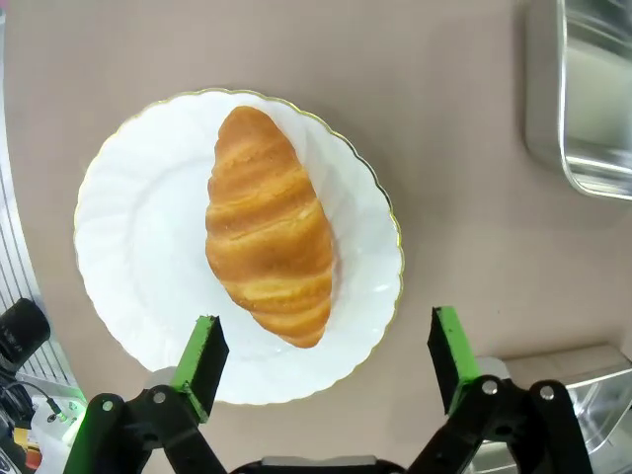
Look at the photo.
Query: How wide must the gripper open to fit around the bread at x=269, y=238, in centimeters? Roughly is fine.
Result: Approximately 7 cm.
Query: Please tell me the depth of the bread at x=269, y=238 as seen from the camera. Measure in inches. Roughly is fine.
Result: Approximately 7 in.
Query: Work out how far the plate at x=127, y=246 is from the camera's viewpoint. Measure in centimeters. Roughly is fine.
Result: Approximately 22 cm.
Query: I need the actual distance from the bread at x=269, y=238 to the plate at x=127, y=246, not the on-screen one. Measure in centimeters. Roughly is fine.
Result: Approximately 12 cm.
